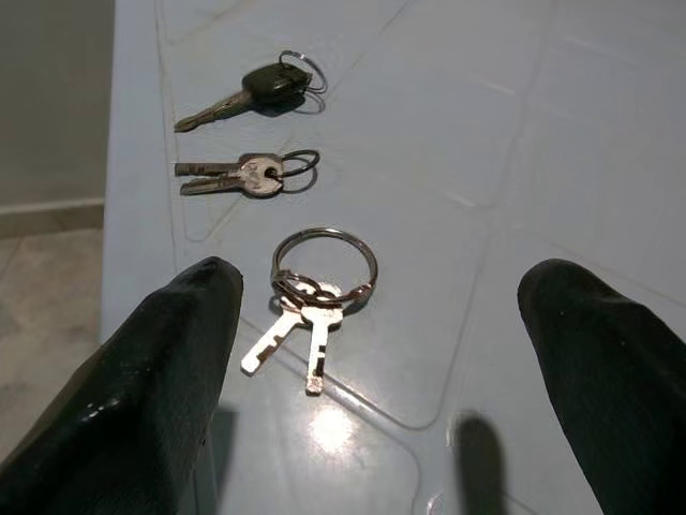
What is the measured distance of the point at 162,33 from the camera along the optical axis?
0.278m

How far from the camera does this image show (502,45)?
1.022 ft

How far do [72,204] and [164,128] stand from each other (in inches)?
36.77

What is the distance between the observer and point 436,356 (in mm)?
156

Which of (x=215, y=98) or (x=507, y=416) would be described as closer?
(x=507, y=416)

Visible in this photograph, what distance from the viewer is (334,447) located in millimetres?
133

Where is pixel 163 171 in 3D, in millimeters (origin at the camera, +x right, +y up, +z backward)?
(-84, 40, -201)

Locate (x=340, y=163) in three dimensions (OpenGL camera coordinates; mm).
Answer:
(-1, 46, -215)

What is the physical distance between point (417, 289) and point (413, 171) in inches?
2.79

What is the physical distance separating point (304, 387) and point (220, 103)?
16.2 centimetres

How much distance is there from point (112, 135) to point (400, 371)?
179 millimetres

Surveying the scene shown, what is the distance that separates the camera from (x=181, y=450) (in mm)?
69

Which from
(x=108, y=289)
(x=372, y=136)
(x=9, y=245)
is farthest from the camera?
(x=9, y=245)

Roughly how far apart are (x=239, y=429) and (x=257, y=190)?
103 millimetres

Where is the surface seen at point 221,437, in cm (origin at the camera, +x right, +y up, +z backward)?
(-3.7, -5.5, -13.2)

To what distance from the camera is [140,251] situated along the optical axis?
0.172 meters

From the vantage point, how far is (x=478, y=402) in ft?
0.481

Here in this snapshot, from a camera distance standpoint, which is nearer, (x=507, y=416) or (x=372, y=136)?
(x=507, y=416)

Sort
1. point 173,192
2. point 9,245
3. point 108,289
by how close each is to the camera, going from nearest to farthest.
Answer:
point 108,289
point 173,192
point 9,245

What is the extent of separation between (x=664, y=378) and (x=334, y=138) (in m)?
0.189

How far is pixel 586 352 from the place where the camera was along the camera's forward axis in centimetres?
7.6

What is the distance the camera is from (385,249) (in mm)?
184

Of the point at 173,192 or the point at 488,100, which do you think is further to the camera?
the point at 488,100
